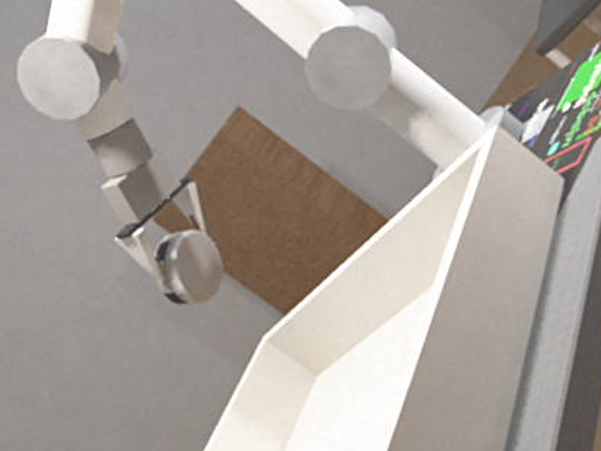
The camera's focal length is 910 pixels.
Operator: Measure the straight-line distance from the surface at (498, 422) to the can near (188, 267). Use inches. Tell me briefly.
Robot: Looks like 21.8 in.
Operator: I need to know which of the can near (188, 267) and the surface at (498, 422) is farther from the camera. Answer in a sentence.
Robot: The can near (188, 267) is the farther one.
Operator: What is the true 3D distance from the surface at (401, 231) to the surface at (293, 334)? Use inches. Answer in a sentence.
Robot: It comes to 8.2 in.
Operator: Which has the larger depth value, the surface at (238, 243) or the surface at (467, 245)? Answer in a sentence.
Robot: The surface at (238, 243) lies farther out.
Operator: the depth at the surface at (293, 334)? Use inches. Tell me briefly.
Robot: Close to 38.4 in.
Operator: Compared with the surface at (302, 292), is the surface at (460, 143) closer to the camera?
Robot: yes
Operator: I want to know how far the surface at (401, 231) is from the camera. Use inches. Answer in a sentence.
Robot: It's roughly 32.7 in from the lens.
